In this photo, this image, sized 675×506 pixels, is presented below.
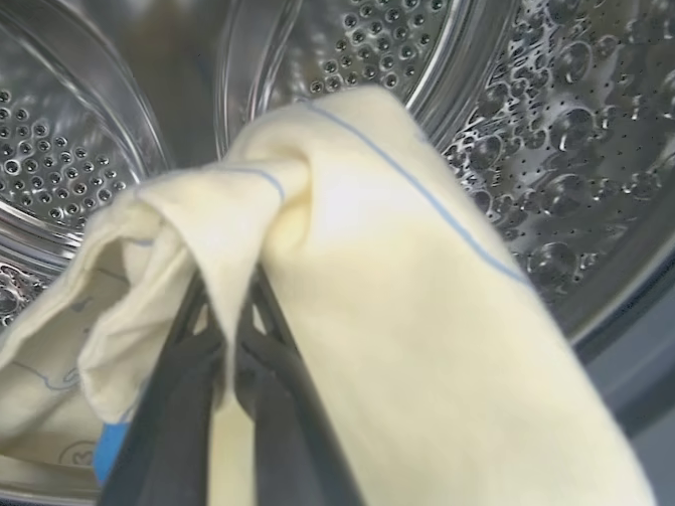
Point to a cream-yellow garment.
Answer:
[389, 255]

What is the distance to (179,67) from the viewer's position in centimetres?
33.0

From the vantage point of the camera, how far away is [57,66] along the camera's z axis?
30.8 centimetres

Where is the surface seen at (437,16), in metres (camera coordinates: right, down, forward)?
(0.070, -0.167, 0.357)

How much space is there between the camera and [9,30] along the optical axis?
0.936 feet

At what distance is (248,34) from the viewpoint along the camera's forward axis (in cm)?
33.9

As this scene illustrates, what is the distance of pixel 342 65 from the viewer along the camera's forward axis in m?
0.368

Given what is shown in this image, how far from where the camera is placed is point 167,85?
0.333 meters

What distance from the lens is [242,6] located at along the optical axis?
1.071ft

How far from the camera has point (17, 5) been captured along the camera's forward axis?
0.920 ft

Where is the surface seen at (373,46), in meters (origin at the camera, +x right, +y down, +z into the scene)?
(0.027, -0.150, 0.360)
